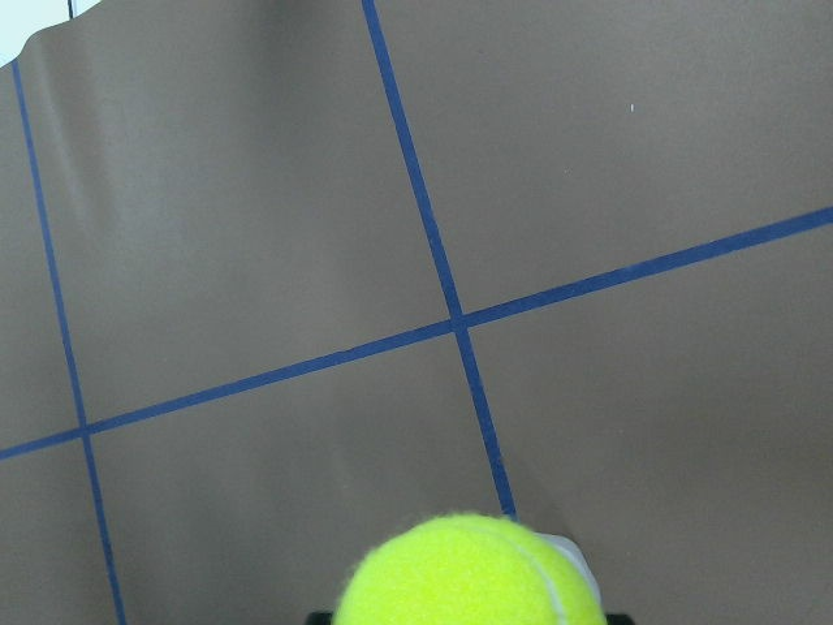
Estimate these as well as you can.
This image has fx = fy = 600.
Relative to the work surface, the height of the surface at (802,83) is 0.000m.
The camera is 0.417m above the work surface.
